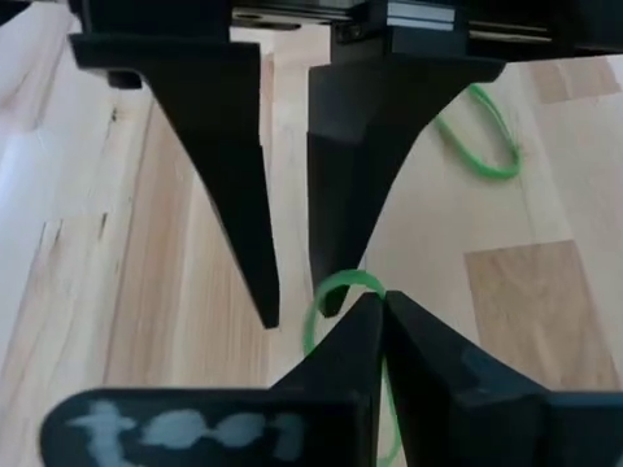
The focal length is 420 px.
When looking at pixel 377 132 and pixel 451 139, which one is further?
pixel 451 139

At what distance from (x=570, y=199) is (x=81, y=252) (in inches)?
9.47

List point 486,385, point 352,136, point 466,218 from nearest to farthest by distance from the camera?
point 486,385 < point 352,136 < point 466,218

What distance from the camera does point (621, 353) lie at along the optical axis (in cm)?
14.6

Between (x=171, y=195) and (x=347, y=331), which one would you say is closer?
(x=347, y=331)

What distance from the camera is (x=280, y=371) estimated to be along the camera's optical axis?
0.175 meters

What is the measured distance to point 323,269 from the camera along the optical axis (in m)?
0.120

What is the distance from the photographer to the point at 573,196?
17.6 cm

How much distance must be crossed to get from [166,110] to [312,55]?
19.1cm

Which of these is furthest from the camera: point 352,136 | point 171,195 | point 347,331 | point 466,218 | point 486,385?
point 171,195

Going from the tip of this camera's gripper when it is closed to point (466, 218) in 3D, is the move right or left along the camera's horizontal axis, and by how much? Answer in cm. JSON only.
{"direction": "right", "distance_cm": 5.0}

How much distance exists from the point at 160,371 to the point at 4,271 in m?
0.114

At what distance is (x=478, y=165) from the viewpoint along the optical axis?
193mm

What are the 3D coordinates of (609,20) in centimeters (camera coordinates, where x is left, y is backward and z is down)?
(-7.0, -9.2, -5.0)

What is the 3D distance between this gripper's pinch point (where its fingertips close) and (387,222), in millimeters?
90

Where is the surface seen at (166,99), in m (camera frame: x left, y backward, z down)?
(0.026, -0.080, -0.025)

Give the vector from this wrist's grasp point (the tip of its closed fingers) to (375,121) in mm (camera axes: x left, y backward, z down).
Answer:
(4, 10, -47)

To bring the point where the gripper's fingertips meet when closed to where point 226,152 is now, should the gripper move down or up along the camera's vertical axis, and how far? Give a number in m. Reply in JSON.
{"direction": "up", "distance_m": 0.037}

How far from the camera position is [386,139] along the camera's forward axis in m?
0.102

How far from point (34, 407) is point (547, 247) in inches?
9.27

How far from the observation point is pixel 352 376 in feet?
0.205

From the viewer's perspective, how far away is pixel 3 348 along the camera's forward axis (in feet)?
0.702

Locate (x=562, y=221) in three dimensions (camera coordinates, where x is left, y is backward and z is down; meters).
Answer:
(-0.109, -0.172, -0.005)

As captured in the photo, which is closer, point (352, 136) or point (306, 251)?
point (352, 136)

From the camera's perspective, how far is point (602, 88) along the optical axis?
0.639 feet

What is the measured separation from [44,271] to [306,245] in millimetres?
140
